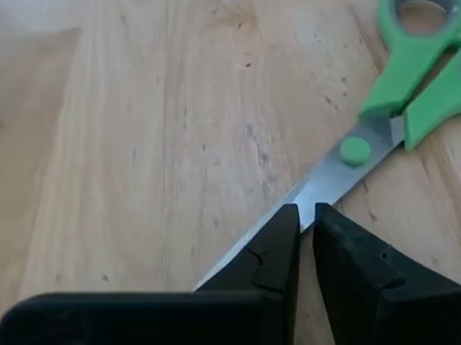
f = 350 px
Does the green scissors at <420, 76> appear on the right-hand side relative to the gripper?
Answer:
Yep
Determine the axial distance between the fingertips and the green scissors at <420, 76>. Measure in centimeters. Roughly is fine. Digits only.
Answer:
3
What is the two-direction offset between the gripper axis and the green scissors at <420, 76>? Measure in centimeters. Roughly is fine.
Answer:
right 4; up 4
